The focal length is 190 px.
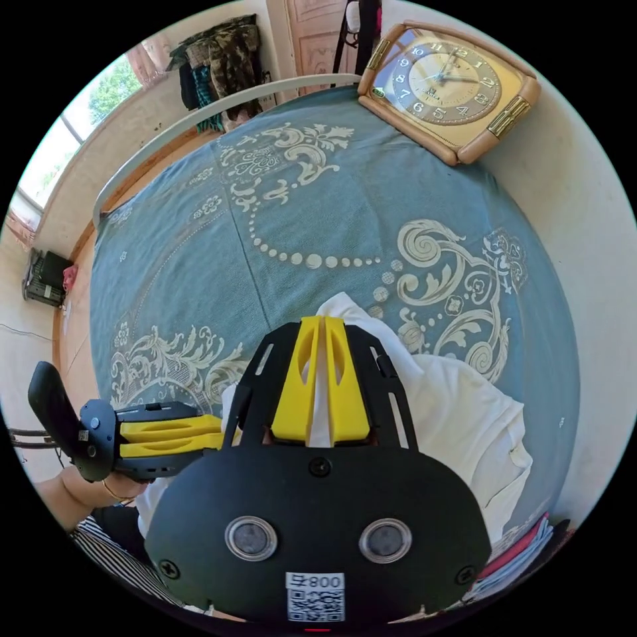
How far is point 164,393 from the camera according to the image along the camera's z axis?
0.212 m

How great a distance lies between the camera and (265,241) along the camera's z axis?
0.239 metres

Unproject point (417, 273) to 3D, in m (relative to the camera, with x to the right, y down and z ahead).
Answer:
(0.128, -0.070, 0.222)

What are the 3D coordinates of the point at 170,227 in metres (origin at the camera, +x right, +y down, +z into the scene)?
(-0.286, -0.186, 0.257)

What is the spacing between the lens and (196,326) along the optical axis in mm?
227

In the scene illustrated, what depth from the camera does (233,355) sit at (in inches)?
8.60

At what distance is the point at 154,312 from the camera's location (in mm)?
233

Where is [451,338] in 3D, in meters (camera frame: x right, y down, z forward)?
(0.170, 0.016, 0.209)

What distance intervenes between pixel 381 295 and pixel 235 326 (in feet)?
0.610

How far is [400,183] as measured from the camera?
0.245 meters

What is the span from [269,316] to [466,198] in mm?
407

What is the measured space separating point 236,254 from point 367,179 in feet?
0.791

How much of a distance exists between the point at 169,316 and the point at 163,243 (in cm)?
15.3

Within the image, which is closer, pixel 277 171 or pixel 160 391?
pixel 160 391

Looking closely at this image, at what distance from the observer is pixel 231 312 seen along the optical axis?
0.744 ft

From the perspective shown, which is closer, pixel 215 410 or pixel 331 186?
pixel 215 410

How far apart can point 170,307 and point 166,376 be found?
0.105 m

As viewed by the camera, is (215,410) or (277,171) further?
(277,171)

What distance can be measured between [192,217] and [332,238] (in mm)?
259

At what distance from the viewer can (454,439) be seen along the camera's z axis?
0.178 metres

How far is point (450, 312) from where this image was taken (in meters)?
0.213
